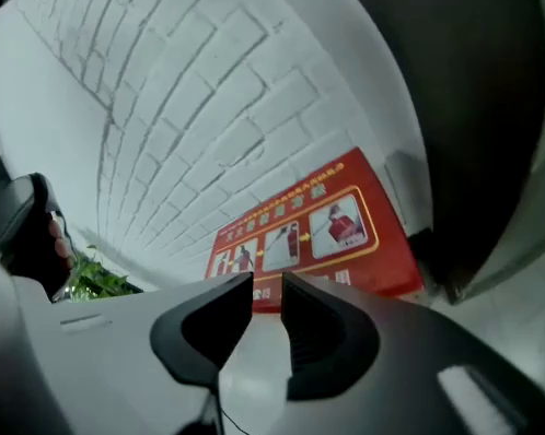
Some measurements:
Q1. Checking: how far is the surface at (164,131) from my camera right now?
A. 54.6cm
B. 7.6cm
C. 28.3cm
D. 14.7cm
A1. C. 28.3cm

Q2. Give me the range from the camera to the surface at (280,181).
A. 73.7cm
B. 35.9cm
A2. B. 35.9cm

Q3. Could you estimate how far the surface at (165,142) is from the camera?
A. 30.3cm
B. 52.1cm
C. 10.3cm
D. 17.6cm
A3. A. 30.3cm

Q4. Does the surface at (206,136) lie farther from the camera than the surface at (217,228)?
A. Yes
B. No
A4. B. No

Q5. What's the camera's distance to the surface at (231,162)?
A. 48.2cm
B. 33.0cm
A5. B. 33.0cm

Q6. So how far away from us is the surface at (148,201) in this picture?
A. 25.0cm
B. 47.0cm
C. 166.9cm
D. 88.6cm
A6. B. 47.0cm

